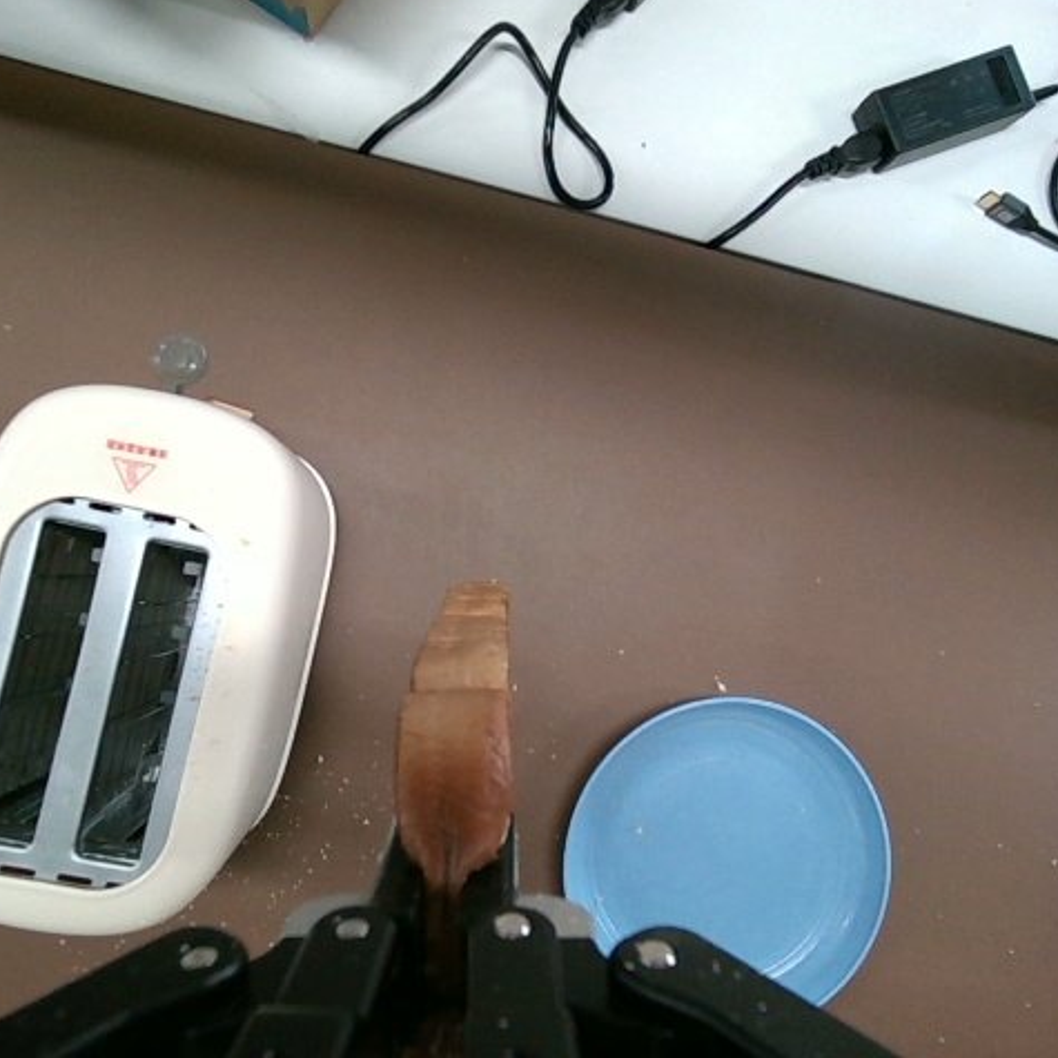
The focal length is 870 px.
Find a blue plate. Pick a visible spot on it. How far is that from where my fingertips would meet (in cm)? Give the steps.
Where the fingertips would meet: pixel (452, 859), depth ≈ 16.4 cm
Blue plate: pixel (729, 823), depth ≈ 52.5 cm
Forward = object depth - fingertip depth = 52.5 - 16.4 = 36.1 cm
Right of the fingertips ≈ 14.6 cm
Down from the fingertips ≈ 11.5 cm
Total distance = √(forward² + right² + down²) = √(36.1² + 14.6² + 11.5²) = 40.6 cm
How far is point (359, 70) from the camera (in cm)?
54.0
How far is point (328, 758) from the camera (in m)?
0.508
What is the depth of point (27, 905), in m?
0.333
